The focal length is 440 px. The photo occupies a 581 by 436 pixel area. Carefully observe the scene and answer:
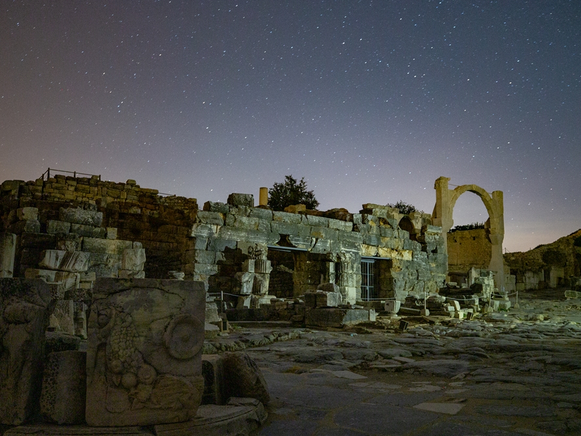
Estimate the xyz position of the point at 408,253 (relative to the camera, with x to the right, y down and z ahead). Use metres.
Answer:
(4.93, 1.50, 18.25)

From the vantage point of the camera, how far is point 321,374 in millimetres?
5388

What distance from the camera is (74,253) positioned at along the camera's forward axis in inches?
380

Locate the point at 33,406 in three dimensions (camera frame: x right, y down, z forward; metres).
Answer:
(-1.73, 1.28, 3.08)

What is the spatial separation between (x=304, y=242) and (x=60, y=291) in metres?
8.78

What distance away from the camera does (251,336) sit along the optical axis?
846 centimetres

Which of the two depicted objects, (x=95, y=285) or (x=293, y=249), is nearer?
(x=95, y=285)

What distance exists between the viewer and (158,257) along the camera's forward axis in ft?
56.7

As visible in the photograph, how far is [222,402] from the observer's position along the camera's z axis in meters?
3.74

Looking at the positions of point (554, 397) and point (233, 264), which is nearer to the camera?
point (554, 397)

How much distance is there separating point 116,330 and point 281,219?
12.2 meters

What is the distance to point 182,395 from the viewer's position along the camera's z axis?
9.97 feet

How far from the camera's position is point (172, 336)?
3.10 m

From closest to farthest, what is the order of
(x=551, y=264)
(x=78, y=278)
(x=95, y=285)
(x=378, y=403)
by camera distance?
(x=95, y=285)
(x=378, y=403)
(x=78, y=278)
(x=551, y=264)

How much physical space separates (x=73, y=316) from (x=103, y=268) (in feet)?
11.2

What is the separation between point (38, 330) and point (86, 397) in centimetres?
59

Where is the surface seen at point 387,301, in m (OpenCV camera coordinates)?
(3.10, 2.66, 14.04)

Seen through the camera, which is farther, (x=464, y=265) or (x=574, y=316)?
(x=464, y=265)

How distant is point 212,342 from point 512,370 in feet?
14.2

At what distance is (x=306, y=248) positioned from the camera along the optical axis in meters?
15.5

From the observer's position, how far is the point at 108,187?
1946 centimetres

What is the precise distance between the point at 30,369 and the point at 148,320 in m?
0.84

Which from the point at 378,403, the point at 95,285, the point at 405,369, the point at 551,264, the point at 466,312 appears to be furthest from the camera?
the point at 551,264
